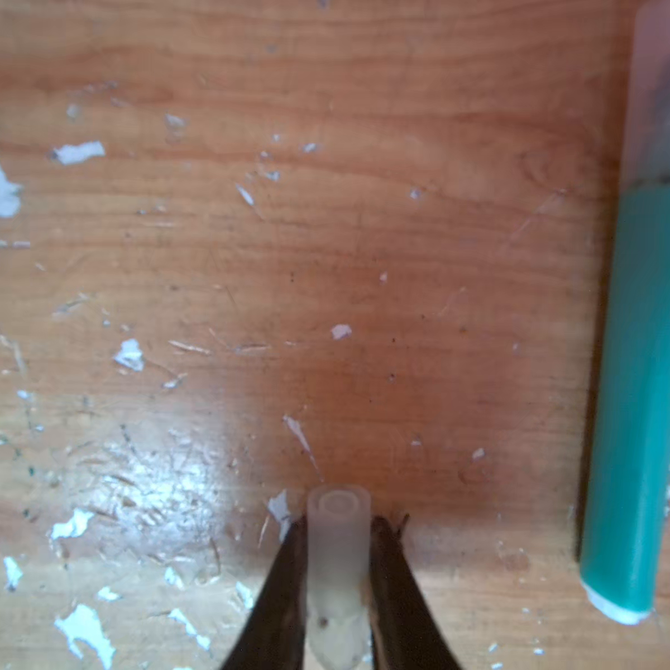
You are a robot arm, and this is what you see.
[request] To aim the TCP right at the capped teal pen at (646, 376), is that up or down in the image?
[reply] up
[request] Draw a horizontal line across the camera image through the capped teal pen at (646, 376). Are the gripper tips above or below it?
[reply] below
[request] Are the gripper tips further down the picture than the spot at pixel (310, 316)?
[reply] yep
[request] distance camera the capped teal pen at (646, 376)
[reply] about 0.084 meters
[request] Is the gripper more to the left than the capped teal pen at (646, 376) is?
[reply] yep
